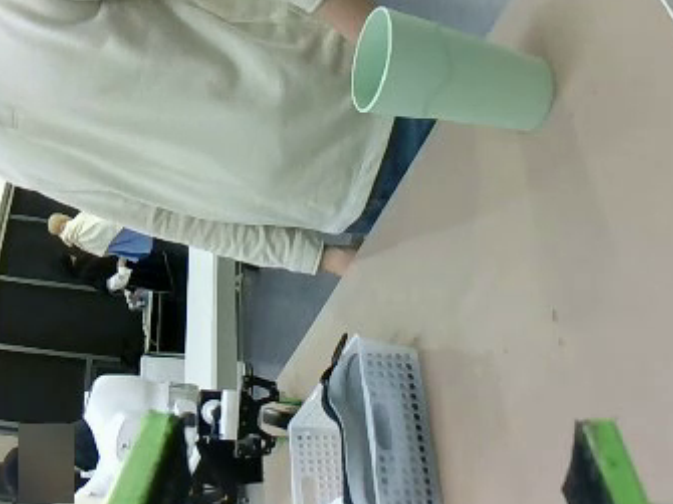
Q: What's the distance to the surface at (175, 227) from the camera position? A rough figure will do. Tell me briefly.
A: 1.06 m, roughly.
Q: Is it more than 1.8 m from the camera to the surface at (97, 171)?
A: No.
Q: What is the distance between the camera and the surface at (623, 25)? A rough figure will do. Tell me briefly.
A: I'd say 0.51 m.
Q: Roughly how far is the surface at (459, 264) from the surface at (432, 37) in the actual scene? A rough figure will do. Tell me briefly.
A: approx 0.26 m
